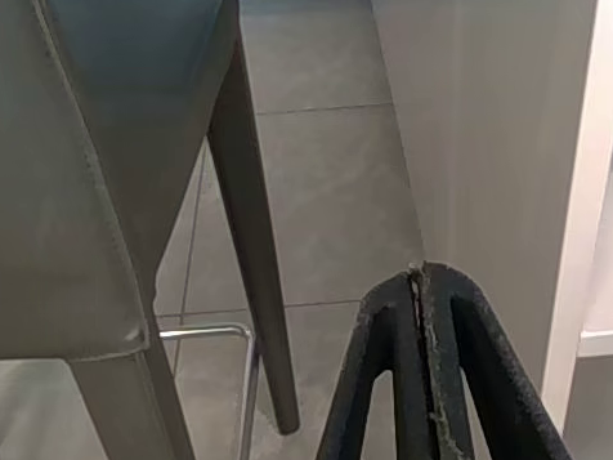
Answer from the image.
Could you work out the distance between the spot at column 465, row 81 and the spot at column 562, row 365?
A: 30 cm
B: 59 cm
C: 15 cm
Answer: A
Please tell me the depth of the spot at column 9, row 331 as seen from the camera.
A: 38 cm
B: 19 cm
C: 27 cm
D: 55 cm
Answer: A
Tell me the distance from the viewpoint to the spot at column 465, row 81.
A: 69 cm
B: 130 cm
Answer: A
